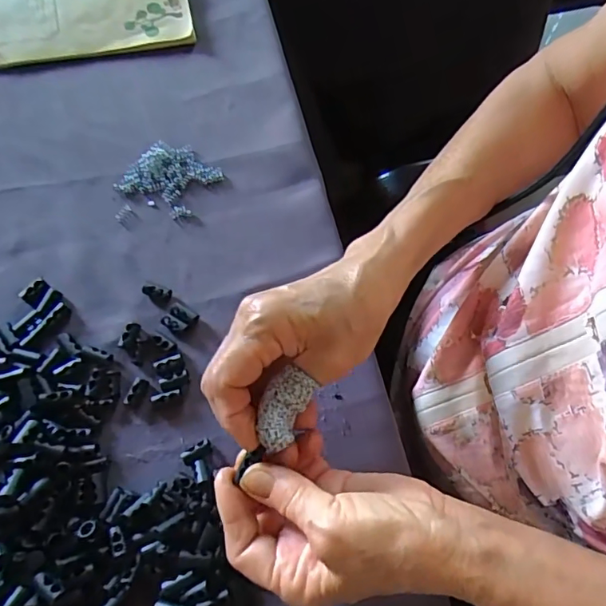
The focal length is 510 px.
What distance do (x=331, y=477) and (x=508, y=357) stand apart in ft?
0.39

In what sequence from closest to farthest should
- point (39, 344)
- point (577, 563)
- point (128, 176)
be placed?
point (577, 563), point (39, 344), point (128, 176)

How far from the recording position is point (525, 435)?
27.1cm

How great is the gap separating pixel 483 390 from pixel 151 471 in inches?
8.38

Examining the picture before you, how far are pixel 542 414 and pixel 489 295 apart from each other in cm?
8.5

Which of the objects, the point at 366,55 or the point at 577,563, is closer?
the point at 577,563

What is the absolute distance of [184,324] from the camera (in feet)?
1.15

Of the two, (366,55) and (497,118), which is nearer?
(497,118)

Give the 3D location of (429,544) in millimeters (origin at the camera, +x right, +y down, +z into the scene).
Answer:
(58, 108, 223)

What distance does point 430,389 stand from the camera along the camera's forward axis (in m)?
0.34

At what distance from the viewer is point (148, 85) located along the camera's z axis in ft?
1.41

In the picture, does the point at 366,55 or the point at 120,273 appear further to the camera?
the point at 366,55

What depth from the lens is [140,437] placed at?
1.087 feet

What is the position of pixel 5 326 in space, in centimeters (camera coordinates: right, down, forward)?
(-19.2, 1.5, 35.7)

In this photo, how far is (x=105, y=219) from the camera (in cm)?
38.9

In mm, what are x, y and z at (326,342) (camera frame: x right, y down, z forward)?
(13, 20, 252)

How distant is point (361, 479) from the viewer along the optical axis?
28.1 cm

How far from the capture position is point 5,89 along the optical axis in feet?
1.43

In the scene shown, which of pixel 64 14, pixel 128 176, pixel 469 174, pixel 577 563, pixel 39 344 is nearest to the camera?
pixel 577 563

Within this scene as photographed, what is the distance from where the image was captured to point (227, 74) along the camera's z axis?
436 millimetres

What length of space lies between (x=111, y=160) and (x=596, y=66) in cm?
34.8

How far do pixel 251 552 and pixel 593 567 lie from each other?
167mm

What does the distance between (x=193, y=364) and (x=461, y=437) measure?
0.18m
